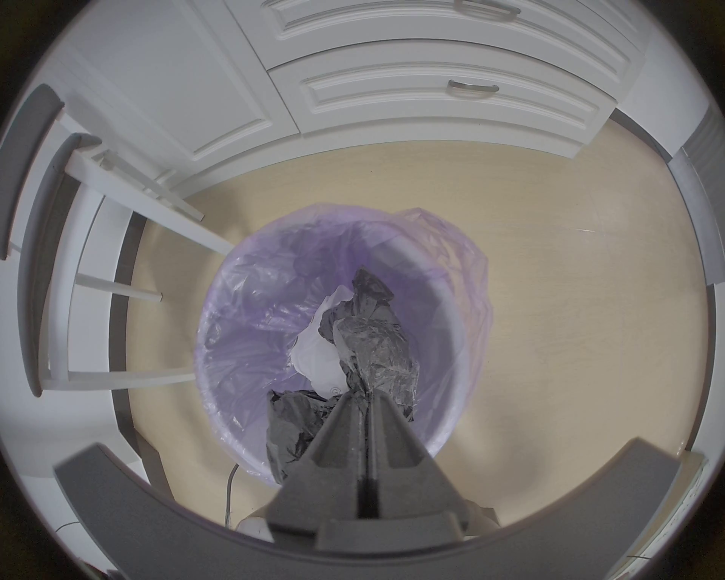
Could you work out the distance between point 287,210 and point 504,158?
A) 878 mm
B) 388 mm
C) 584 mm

C)

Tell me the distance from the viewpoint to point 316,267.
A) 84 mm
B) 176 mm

B)

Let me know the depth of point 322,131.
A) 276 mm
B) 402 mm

B)

